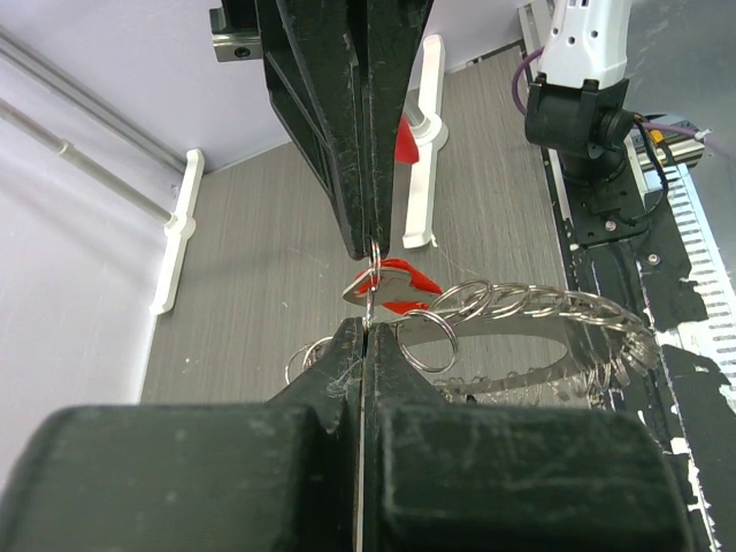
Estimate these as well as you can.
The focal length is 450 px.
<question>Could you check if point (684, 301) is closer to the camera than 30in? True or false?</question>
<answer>true</answer>
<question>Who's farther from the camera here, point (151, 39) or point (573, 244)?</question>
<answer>point (151, 39)</answer>
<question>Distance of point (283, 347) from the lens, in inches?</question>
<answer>25.7</answer>
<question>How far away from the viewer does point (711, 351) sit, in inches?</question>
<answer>15.7</answer>
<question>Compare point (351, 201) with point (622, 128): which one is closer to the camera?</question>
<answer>point (351, 201)</answer>
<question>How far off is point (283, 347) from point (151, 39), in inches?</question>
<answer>21.1</answer>
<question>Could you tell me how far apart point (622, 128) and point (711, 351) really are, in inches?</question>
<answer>8.5</answer>
